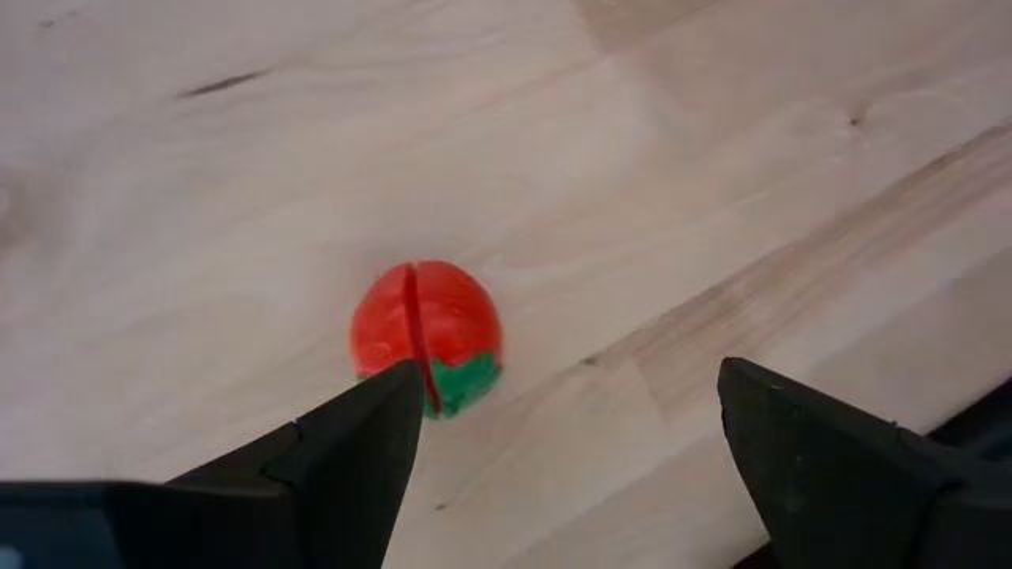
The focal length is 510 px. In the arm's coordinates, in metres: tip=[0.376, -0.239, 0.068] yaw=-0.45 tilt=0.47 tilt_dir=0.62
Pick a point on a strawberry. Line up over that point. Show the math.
Strawberry: at (426, 334)
Where the gripper would land: (493, 356)
Gap right in the picture ≈ -0.025 m
Gap up in the picture ≈ 0.009 m
Picture right, in the arm's axes = (cos(yaw), sin(yaw)) = (cos(-0.45), sin(-0.45)) = (0.900, -0.435)
Picture up, in the arm's axes = (-sin(yaw), cos(yaw)) = (0.435, 0.900)
Move = gap right * picture right + gap up * picture up = -0.025 * (0.900, -0.435) + 0.009 * (0.435, 0.900) = (-0.019, 0.019) m
New position = tip + move = (0.376, -0.239) + (-0.019, 0.019) = (0.357, -0.220) m
Length of the move = sqrt((-0.019)^2 + 0.019^2) = 0.027 m
Lined up to begin with (within 0.02 m)? 0.027 >= 0.02, so no
